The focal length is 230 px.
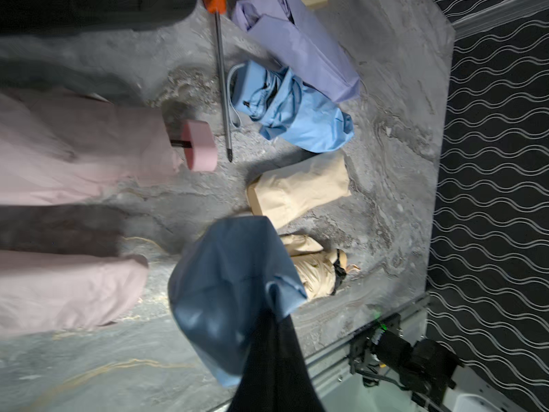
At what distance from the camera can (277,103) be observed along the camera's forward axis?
0.25m

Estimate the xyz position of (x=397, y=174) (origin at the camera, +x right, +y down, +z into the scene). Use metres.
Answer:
(0.284, -0.070, 0.524)

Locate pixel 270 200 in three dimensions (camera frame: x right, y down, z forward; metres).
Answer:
(-0.005, -0.007, 0.275)

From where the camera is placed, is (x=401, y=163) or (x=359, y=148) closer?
(x=359, y=148)

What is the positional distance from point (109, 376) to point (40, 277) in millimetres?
140

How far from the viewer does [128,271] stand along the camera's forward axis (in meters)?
0.18

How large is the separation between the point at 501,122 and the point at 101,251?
87.8 cm

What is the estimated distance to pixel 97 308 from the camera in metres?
0.18

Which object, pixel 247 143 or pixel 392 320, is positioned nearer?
pixel 247 143

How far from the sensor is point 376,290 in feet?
1.74

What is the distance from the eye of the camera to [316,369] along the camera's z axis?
17.20 inches

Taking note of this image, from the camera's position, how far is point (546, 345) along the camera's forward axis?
531 millimetres

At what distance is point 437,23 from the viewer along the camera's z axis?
55.4 centimetres

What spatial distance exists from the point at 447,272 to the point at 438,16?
653mm

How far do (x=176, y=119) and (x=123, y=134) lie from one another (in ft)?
0.26

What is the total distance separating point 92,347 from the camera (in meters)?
0.23

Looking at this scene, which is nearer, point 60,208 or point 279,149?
point 60,208

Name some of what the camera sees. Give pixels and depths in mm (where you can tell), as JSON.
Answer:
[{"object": "limp light blue sleeve", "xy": [228, 285]}, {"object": "pink umbrella", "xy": [199, 145], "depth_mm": 207}]
